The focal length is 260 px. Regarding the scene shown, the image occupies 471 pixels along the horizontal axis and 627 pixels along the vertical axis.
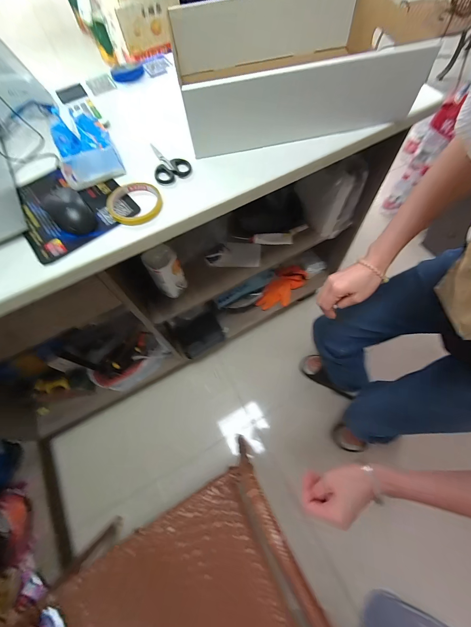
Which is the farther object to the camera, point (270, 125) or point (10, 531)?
point (10, 531)

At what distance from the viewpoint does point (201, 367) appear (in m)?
1.33

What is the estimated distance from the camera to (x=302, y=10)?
0.56 metres

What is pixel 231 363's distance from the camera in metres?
1.37

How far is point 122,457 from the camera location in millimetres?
1005

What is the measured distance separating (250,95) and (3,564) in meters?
1.29

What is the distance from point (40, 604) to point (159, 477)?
513 mm

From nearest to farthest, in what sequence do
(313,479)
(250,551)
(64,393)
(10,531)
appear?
(313,479) → (250,551) → (10,531) → (64,393)

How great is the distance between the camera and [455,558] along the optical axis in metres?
1.04

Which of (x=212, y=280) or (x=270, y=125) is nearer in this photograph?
(x=270, y=125)

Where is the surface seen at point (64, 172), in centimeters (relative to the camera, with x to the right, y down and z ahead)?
(-28.6, -23.7, 43.5)

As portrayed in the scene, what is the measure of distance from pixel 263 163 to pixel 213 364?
1023 mm

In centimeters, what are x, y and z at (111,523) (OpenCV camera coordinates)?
(-40.3, 68.3, 84.2)

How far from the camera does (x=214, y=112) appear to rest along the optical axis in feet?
1.39

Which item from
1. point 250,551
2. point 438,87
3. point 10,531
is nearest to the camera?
point 250,551

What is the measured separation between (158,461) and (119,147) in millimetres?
1087

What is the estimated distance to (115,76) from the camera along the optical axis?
0.59m

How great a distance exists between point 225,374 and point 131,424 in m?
0.49

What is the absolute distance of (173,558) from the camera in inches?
21.21

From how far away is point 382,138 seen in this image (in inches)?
19.95

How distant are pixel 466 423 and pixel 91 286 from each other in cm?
71.6

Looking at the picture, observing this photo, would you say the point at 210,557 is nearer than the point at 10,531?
Yes

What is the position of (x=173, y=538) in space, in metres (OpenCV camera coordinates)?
(-0.129, 0.468, 0.539)
